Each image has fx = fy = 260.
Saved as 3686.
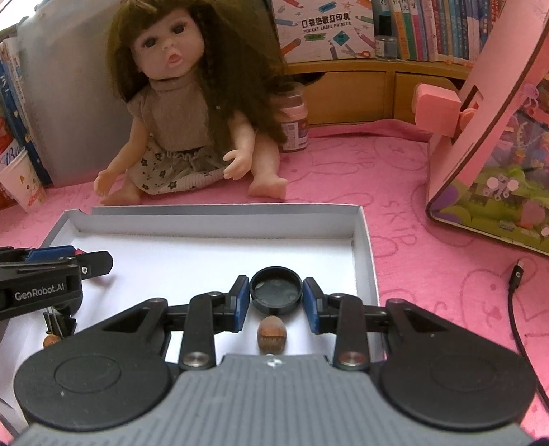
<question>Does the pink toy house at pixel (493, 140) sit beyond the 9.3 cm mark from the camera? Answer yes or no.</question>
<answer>yes</answer>
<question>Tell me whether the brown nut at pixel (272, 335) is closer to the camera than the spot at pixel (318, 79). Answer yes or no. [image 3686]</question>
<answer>yes</answer>
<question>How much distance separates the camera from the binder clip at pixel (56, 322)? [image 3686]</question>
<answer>15.2 cm</answer>
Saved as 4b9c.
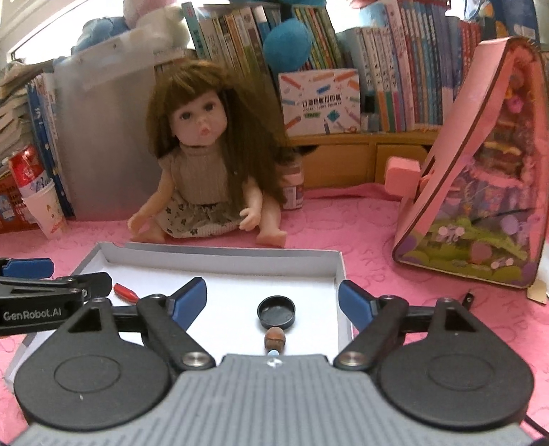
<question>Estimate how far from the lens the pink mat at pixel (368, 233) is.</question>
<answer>32.4 cm</answer>
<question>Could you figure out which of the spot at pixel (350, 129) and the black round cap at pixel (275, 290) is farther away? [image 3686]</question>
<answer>the spot at pixel (350, 129)</answer>
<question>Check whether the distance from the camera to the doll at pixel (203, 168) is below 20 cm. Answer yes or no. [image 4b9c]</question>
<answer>no</answer>
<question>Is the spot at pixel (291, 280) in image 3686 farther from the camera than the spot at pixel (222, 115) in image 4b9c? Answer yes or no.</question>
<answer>no</answer>
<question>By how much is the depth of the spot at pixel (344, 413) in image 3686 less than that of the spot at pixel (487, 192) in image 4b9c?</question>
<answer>15.4 cm</answer>
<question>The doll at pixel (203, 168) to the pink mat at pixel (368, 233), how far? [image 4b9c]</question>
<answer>22.2 cm</answer>
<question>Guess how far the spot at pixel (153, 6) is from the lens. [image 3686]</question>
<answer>14.4 cm</answer>
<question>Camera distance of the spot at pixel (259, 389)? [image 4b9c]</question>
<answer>4.7 cm</answer>
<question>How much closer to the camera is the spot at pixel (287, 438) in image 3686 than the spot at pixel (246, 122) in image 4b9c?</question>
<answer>26.5 cm</answer>
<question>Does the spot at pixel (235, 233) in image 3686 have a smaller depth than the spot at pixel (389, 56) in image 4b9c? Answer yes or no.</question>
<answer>yes</answer>
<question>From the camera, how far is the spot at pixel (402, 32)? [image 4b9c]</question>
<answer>30.2 cm</answer>
